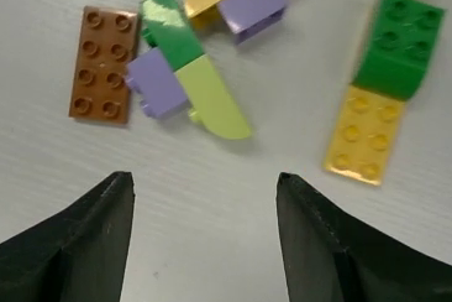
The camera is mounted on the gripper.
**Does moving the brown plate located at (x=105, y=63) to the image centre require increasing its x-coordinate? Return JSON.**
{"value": "yes"}

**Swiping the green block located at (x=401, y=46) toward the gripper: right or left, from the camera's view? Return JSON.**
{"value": "left"}

